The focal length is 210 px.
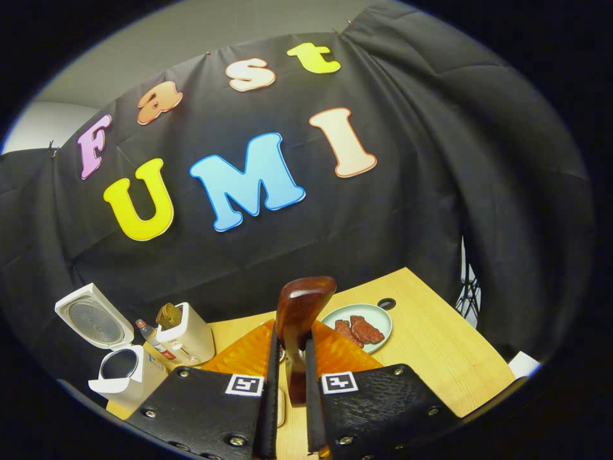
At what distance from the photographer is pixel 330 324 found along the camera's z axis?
1.665 feet

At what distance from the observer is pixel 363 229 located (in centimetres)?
72.1

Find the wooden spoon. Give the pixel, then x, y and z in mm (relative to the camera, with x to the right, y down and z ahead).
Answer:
[297,319], at (-4, 52, 96)

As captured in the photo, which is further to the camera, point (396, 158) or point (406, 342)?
point (396, 158)

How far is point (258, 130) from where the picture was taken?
62.2 cm

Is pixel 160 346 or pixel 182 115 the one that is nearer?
pixel 160 346

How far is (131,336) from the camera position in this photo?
34.3cm

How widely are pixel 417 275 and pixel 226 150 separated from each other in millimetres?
894

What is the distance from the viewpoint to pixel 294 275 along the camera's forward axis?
0.748m

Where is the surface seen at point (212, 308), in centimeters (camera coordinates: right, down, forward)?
(-38.6, 37.4, 72.9)

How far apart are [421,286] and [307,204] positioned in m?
0.481

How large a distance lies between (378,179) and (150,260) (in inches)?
37.19

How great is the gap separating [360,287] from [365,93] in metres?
0.825

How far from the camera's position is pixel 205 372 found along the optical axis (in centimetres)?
5.7

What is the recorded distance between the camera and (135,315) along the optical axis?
0.637 m

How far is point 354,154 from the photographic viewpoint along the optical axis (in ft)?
2.184

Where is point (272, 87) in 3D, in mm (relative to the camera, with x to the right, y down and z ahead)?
(-113, -614, 591)

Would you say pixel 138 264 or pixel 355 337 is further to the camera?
pixel 138 264
